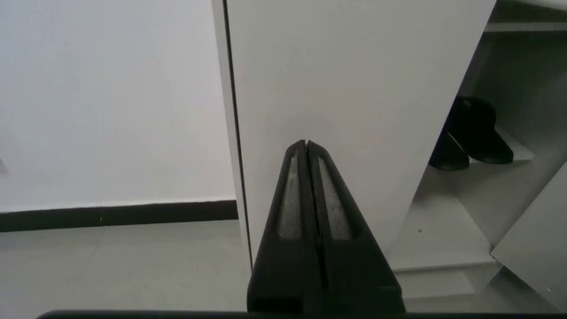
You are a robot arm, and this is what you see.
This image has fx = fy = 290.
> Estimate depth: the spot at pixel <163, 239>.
About 798 mm.
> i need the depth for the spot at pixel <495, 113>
About 553 mm.
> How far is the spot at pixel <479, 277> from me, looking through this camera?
About 672 mm.
